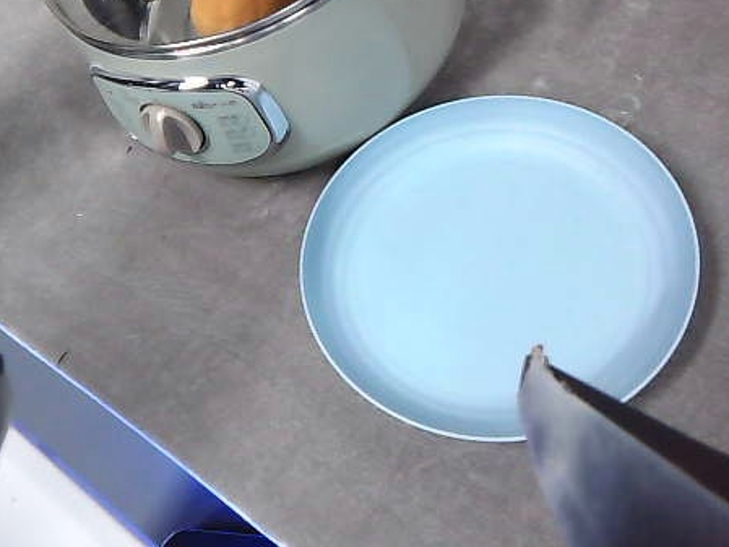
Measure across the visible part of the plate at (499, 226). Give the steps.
Physical size ~ 19.8 cm
Edge pixels: (315, 335), (682, 194)
Size in pixels = sqrt((682 - 315)**2 + (335 - 194)**2) = 393 px
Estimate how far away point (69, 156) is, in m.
0.55
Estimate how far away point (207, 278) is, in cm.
46.4
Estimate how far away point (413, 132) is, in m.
0.44
